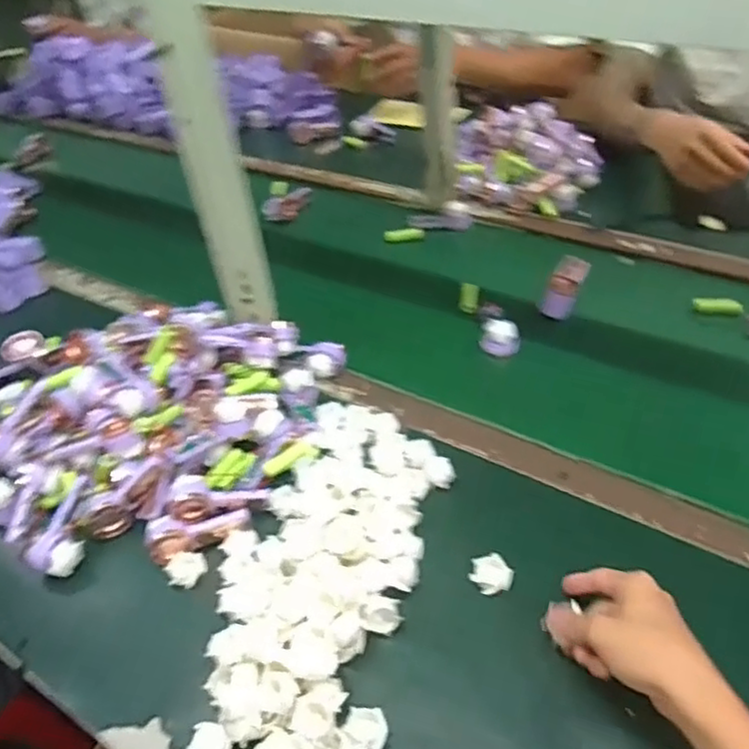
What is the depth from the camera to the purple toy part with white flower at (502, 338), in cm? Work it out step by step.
Opposite edges: (479, 340), (520, 340)
True size across the line of sight ≈ 5.0 cm
Size in the image = 520 - 479 = 41 px
Focal length ≈ 670 px
Depth = focal length * true size / size in the image = 670 * 5.0 / 41 = 81.7 cm
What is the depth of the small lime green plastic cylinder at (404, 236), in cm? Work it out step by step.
Opposite edges: (383, 238), (425, 232)
True size across the line of sight ≈ 6.6 cm
Size in the image = sqrt((425 - 383)^2 + (238 - 232)^2) = 42 px
Depth = focal length * true size / size in the image = 670 * 6.6 / 42 = 105.3 cm
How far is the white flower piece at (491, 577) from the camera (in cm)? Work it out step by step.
Opposite edges: (468, 574), (514, 574)
True size across the line of sight ≈ 4.0 cm
Size in the image = 514 - 468 = 46 px
Depth = focal length * true size / size in the image = 670 * 4.0 / 46 = 58.3 cm
